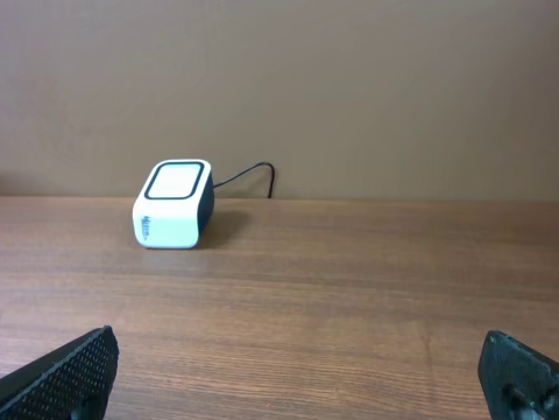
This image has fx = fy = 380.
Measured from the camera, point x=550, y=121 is 20 in away.
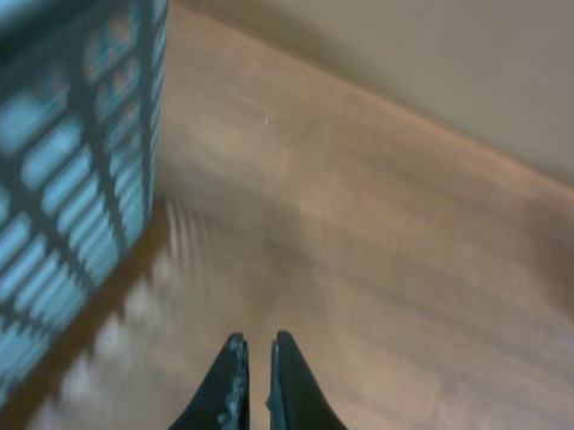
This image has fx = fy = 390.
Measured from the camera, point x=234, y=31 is 19 in away.
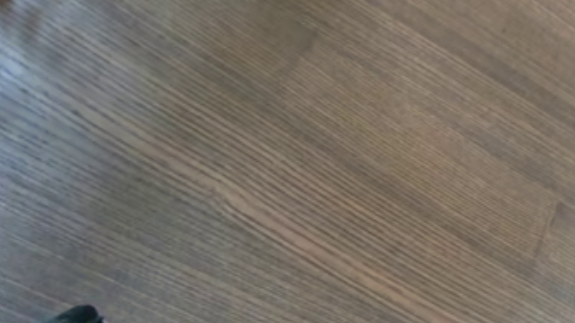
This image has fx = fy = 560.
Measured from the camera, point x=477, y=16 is 12 in away.
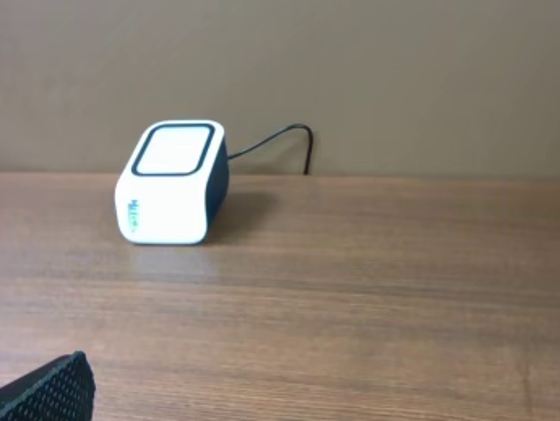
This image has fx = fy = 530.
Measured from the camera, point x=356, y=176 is 25 in away.
